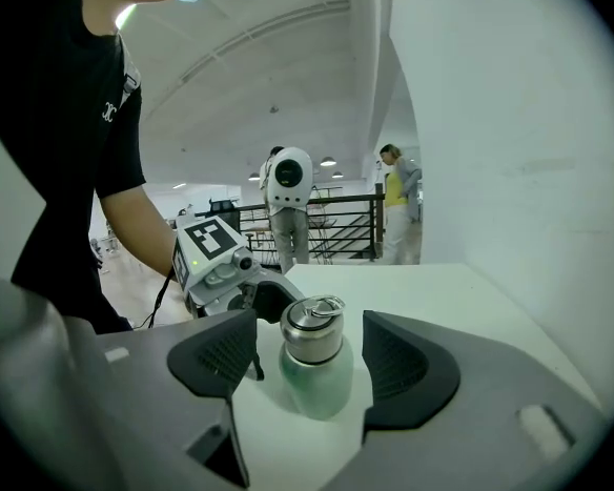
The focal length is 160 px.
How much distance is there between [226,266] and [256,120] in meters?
4.657

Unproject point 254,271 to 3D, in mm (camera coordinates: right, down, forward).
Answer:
(-71, 36, 209)

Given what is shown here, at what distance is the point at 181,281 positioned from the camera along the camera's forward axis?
6.26 inches

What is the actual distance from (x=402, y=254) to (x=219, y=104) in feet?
14.355

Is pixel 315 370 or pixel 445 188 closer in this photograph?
pixel 315 370

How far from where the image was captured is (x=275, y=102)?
8.935 feet

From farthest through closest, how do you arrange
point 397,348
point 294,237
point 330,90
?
point 330,90, point 294,237, point 397,348

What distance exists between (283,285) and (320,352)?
0.359 ft

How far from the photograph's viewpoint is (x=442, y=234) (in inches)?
22.09

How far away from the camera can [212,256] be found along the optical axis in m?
0.166

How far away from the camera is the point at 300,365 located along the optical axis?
11.8 centimetres

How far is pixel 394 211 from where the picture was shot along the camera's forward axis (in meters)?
1.409

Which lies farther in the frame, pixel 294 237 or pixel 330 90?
pixel 330 90

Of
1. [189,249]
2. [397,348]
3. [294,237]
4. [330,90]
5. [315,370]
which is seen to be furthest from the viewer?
[330,90]

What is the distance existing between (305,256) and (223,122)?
4.193m

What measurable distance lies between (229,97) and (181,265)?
3.994 meters

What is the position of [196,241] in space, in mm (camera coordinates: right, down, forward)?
(-129, -4, 163)

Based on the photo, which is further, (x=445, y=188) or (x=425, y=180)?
(x=425, y=180)

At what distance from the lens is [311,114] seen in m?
3.273

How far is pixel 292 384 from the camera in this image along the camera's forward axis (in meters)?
0.121

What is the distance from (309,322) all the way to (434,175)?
81.9 centimetres

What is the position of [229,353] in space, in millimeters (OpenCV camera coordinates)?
(-37, 53, 65)

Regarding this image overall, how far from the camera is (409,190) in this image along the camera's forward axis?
1.247 metres
